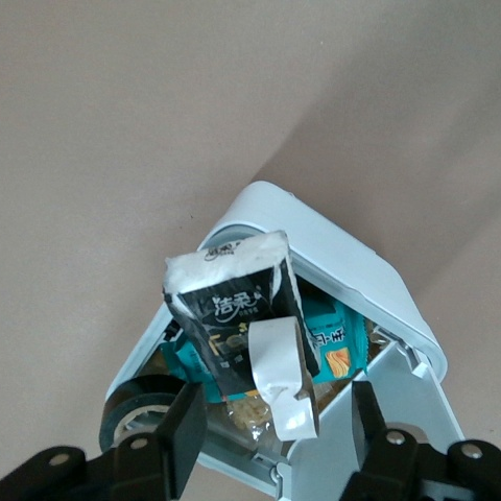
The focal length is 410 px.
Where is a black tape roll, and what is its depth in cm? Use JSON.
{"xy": [140, 402], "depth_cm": 20.6}
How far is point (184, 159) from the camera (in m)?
0.289
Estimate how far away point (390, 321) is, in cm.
20.3
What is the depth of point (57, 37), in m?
0.259
